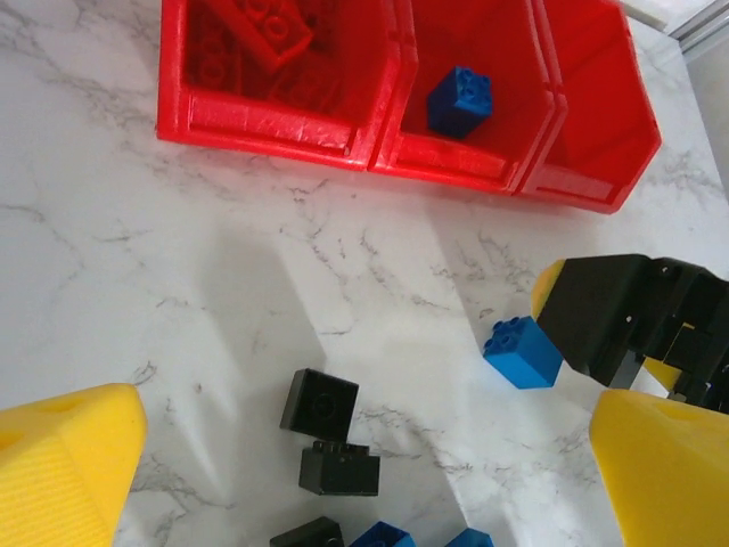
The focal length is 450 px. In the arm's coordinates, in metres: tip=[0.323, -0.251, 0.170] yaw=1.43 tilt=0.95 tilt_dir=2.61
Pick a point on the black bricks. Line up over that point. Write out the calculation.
Black bricks: pixel (320, 402)
Where the gripper would land: (223, 416)
Gap right in the image ≈ 0.044 m
Gap up in the image ≈ 0.007 m
Image right, in the arm's axes = (cos(yaw), sin(yaw)) = (cos(1.43), sin(1.43)) = (0.140, 0.990)
Image up, in the arm's axes = (-sin(yaw), cos(yaw)) = (-0.990, 0.140)
Move = gap right · image right + gap up · image up = 0.044 · (0.140, 0.990) + 0.007 · (-0.990, 0.140) = (-0.001, 0.045) m
New position = tip + move = (0.323, -0.251) + (-0.001, 0.045) = (0.322, -0.206) m
Length of the move = √((-0.001)² + 0.045²) = 0.045 m
Lined up before moving (within 0.02 m)? 0.045 ≥ 0.02, so no
